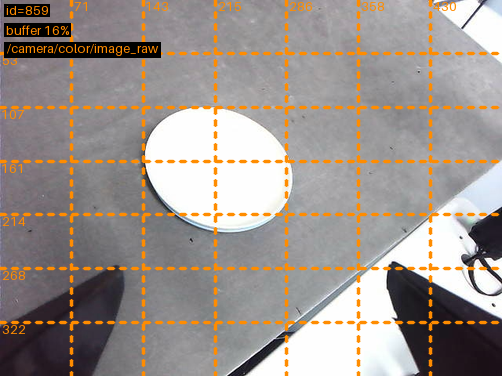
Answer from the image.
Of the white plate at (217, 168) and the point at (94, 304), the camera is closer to the point at (94, 304).
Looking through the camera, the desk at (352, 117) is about 0.644 metres away.
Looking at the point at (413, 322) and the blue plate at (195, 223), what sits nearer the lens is the point at (413, 322).
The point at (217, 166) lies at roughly 0.507 metres from the camera.
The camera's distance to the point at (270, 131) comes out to 0.577 metres.
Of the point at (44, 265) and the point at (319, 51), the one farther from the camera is the point at (319, 51).
